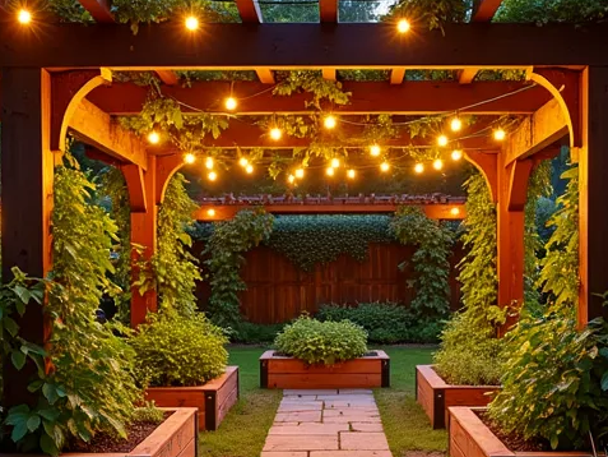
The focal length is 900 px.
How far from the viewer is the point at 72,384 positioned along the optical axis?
4.80 m

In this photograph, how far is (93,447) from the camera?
4889 millimetres

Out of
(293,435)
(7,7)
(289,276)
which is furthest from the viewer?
(289,276)

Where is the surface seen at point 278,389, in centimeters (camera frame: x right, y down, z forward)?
(-29, 185, 1017)

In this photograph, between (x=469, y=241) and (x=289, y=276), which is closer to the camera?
(x=469, y=241)

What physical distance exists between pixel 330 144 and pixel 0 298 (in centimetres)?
394

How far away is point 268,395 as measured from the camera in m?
9.76

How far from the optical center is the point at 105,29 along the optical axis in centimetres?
496

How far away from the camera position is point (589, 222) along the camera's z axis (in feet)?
15.8

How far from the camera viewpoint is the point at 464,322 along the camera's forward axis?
29.9 feet

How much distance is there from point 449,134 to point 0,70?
13.8 feet

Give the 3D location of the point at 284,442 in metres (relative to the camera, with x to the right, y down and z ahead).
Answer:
(-0.15, 1.67, 6.91)

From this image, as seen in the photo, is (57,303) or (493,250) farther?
(493,250)

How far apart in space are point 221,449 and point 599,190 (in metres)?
3.35

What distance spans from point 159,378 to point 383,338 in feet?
25.5

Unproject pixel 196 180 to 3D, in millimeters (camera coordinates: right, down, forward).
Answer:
(-2635, -1156, 22424)

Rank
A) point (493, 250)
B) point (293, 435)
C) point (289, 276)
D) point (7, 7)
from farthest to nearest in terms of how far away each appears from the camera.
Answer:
point (289, 276) → point (493, 250) → point (293, 435) → point (7, 7)

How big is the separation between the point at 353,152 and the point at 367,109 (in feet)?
7.89

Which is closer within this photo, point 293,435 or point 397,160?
point 293,435

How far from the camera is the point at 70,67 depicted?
494cm

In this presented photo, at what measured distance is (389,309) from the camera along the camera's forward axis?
50.8 feet

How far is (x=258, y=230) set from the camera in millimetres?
15406

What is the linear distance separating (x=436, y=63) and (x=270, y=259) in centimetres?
1114
